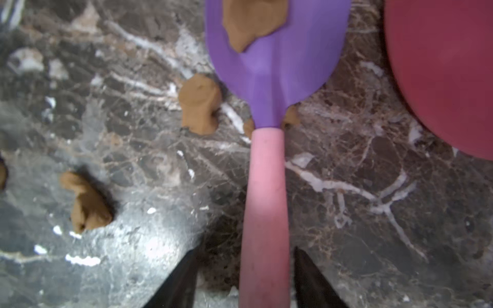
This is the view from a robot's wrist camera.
(1) Looking at the image, how far left or right of the fingertips is the purple trowel seen at column 273, row 75, in millimeters?
Solution: 15 mm right or so.
(2) Find the depth of the purple trowel seen at column 273, row 75. In millimeters, please.
Solution: Close to 93 mm.
